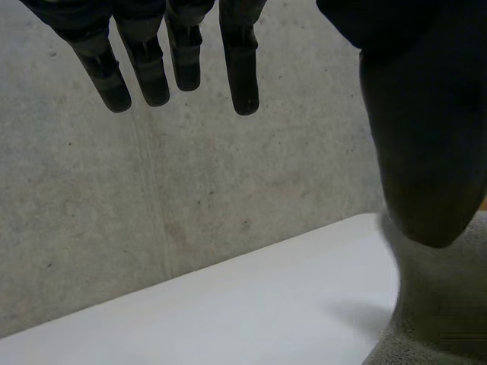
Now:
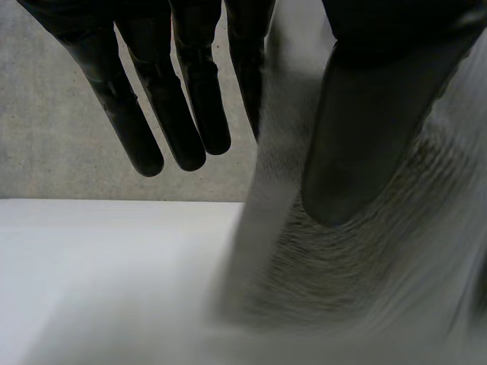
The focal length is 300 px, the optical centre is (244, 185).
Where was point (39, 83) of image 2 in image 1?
out of view
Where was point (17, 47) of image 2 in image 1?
out of view
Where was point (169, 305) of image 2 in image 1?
out of view
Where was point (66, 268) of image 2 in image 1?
out of view
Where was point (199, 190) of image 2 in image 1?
[89, 294]
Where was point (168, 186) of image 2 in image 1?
[49, 303]
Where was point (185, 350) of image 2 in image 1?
out of view
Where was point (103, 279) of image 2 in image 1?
out of view
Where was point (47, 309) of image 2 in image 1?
out of view
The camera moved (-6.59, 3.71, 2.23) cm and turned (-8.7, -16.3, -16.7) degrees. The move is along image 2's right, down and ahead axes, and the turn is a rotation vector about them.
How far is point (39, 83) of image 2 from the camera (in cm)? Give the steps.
In image 1: out of view, so can't triangulate
Depth by eye ≈ 53.8 cm
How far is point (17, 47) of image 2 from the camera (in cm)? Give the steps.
In image 1: out of view, so can't triangulate
Depth by eye ≈ 52.0 cm
